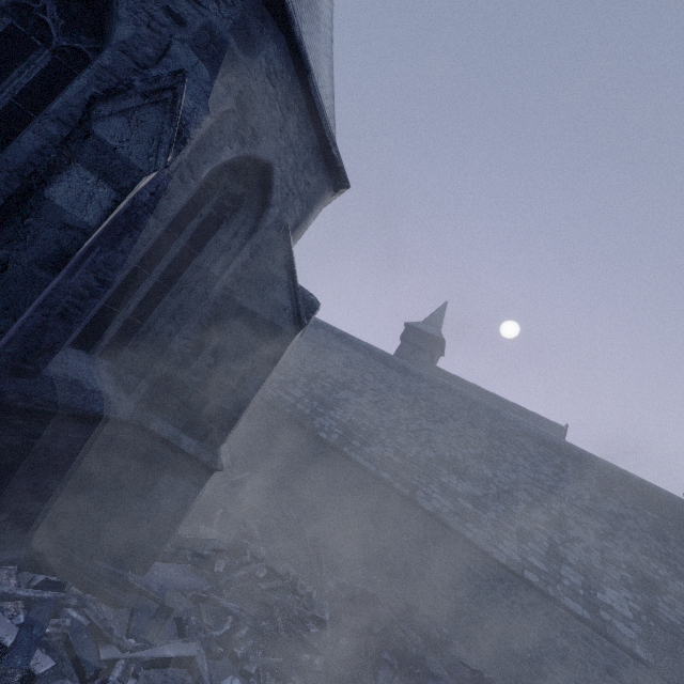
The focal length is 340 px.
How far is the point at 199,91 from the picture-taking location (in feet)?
12.2

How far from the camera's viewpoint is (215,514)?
8547 mm

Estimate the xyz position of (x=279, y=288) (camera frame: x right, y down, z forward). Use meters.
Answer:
(-1.05, -0.91, 5.77)

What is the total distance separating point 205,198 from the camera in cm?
491

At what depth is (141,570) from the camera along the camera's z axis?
190 inches

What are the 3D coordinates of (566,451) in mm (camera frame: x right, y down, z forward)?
(11162, 5435, 16969)

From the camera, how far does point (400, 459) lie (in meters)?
14.2

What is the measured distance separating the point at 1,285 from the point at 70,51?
119 inches

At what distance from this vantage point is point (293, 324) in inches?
225

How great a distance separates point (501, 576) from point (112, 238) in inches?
546

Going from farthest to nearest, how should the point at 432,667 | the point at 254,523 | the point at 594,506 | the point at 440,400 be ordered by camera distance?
1. the point at 440,400
2. the point at 594,506
3. the point at 254,523
4. the point at 432,667

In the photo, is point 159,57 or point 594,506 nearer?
point 159,57

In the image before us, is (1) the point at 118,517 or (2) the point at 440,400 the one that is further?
(2) the point at 440,400

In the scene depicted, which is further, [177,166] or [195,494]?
[195,494]

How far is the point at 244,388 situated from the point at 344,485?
381 inches

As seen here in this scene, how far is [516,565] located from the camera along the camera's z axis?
36.5 feet

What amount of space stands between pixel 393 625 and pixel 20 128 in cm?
1059

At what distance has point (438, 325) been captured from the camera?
114 feet

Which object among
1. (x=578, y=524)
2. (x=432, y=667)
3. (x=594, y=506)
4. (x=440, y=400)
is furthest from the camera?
(x=440, y=400)

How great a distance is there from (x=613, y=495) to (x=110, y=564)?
1841cm

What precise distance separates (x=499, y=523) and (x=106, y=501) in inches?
496

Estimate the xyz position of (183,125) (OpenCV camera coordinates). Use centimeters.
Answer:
(-149, -203, 321)

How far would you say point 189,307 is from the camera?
511 centimetres
